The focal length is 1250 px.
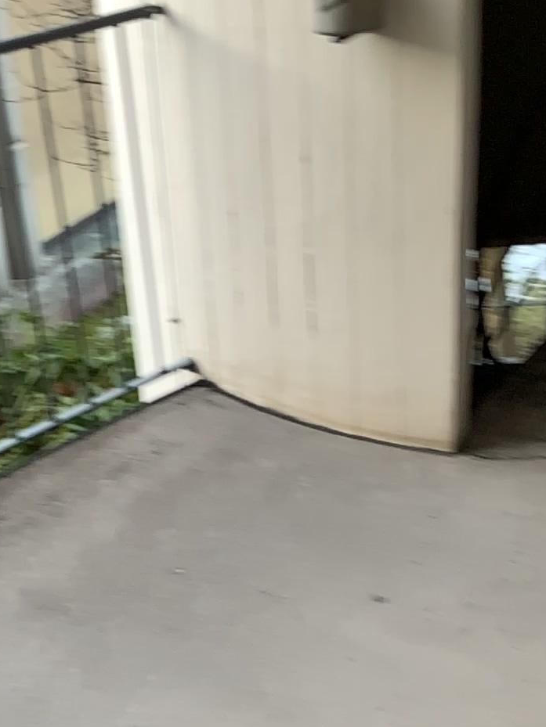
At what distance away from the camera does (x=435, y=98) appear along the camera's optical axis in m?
2.82

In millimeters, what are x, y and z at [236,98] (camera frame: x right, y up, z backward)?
(-92, 637, -3091)

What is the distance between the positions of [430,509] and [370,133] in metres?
0.86

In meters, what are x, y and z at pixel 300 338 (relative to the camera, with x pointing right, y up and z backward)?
(0.07, 0.06, -3.24)

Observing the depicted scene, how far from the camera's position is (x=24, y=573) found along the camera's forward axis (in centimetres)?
270

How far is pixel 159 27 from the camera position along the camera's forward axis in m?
3.22

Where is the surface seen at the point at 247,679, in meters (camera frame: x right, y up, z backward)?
(-0.05, -0.60, -2.34)

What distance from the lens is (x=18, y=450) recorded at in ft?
10.6

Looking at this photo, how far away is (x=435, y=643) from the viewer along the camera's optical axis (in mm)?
2422

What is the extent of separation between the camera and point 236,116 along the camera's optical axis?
311cm

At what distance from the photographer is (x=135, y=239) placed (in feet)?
11.5

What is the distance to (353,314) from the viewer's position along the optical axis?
3118 millimetres

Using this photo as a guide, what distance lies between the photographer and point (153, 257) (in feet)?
11.6
